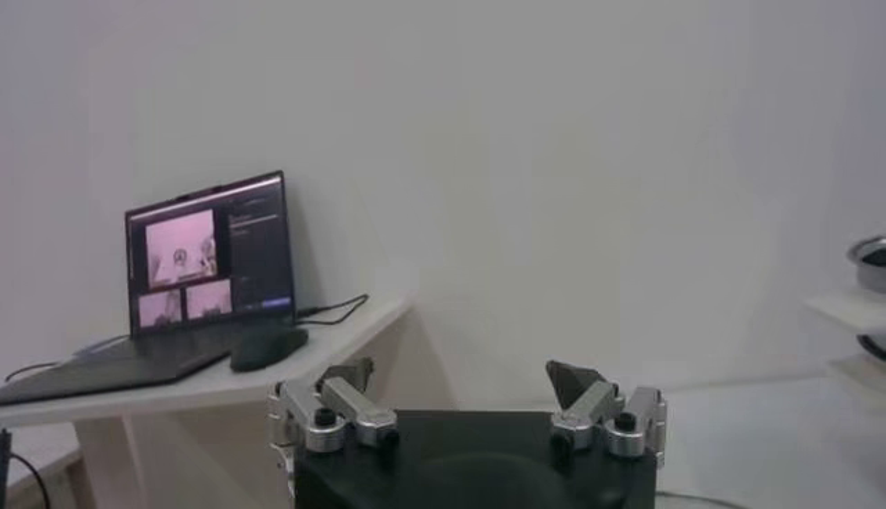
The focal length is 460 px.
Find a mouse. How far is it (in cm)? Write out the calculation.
Pixel: (259, 350)
Edges: (230, 358), (305, 342)
Size in the image = sqrt((305 - 230)^2 + (358 - 342)^2) = 77 px
True size ≈ 8.5 cm
Depth = focal length * true size / size in the image = 460 * 8.5 / 77 = 50.8 cm
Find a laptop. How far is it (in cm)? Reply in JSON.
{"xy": [208, 239], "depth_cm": 78.6}
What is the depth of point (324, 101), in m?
0.748
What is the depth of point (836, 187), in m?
0.600
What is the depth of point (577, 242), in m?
0.684
